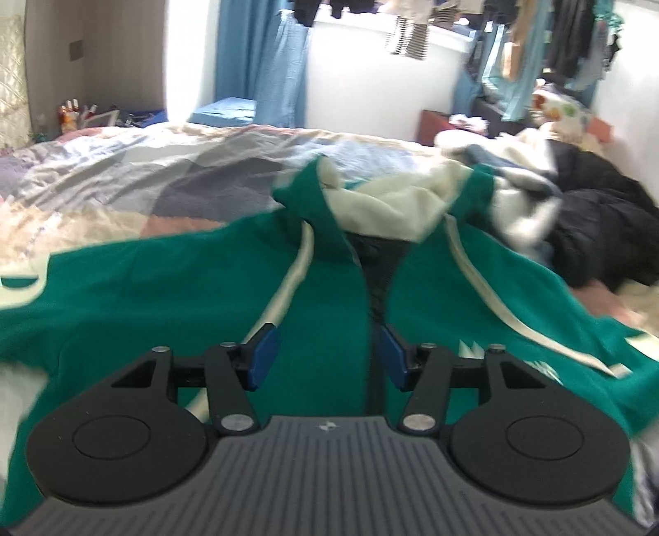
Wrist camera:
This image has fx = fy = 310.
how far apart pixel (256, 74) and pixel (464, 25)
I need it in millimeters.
approximately 1292 millimeters
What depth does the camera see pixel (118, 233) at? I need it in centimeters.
approximately 37.6 centimeters
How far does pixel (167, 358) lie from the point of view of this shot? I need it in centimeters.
approximately 8.5 centimeters
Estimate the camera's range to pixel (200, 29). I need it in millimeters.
approximately 1188 millimeters
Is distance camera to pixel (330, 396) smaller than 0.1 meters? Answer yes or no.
no
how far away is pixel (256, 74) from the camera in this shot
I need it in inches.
approximately 66.3 inches
